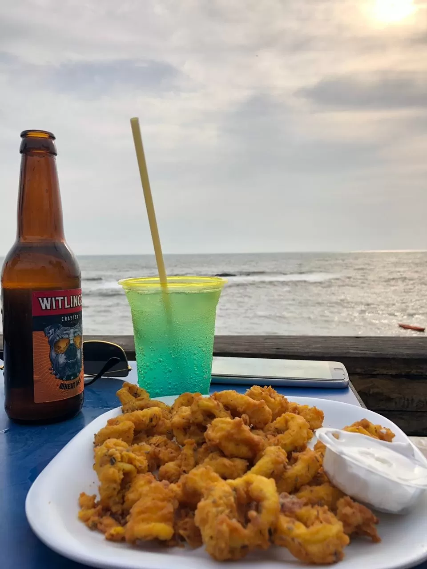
The fried seafood piece at (233, 512) measures 4.5 cm across.
Of the white smartphone at (279, 372) and the plastic cup at (174, 331), the shallower in depth is the plastic cup.
As the crow flies, the white smartphone at (279, 372) to the yellow straw at (148, 199) is 21.0 cm.
The yellow straw at (148, 199) sits 53.3 cm from the camera.
Comparing how far the fried seafood piece at (233, 512) and the black sunglasses at (103, 361) are from the camera, the farther is the black sunglasses.
